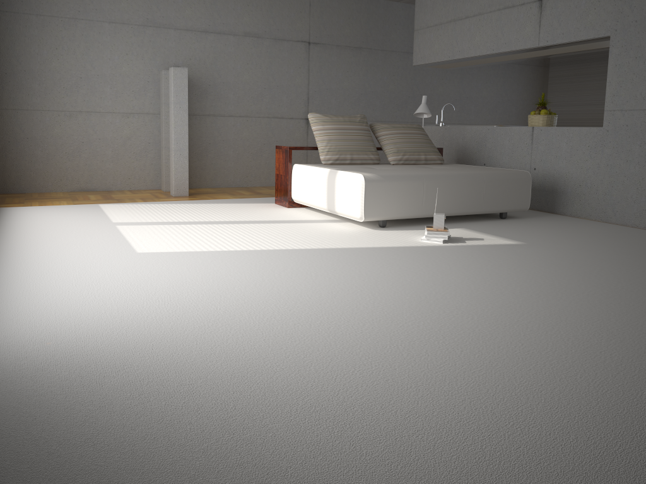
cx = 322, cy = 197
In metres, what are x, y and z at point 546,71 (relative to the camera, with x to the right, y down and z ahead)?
(4.60, -2.59, 11.47)

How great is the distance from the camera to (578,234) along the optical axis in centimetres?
522

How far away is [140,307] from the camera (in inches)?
111

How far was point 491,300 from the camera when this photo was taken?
306 centimetres

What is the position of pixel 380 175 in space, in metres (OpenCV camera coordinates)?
(0.53, -0.20, 5.18)

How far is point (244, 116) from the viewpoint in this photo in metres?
8.62

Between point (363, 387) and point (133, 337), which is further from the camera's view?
point (133, 337)

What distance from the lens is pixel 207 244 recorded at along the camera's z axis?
4388 millimetres

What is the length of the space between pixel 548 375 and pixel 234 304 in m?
1.53

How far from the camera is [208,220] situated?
5528 millimetres

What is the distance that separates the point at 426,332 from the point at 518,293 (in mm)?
936

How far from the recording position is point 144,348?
2.30m

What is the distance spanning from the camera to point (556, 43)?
6.44 m

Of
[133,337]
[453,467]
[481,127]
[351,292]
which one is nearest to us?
[453,467]

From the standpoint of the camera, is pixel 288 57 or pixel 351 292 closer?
pixel 351 292

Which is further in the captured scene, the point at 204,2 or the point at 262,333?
the point at 204,2

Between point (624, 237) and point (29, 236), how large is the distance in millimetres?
5159

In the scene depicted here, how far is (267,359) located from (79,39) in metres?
6.65

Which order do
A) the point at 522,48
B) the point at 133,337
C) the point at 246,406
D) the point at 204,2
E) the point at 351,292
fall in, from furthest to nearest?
the point at 204,2
the point at 522,48
the point at 351,292
the point at 133,337
the point at 246,406

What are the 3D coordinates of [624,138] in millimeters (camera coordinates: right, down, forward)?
(3103, -608, 5733)

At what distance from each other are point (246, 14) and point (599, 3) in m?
4.85

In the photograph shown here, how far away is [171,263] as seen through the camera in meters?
3.75

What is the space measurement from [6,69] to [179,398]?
265 inches
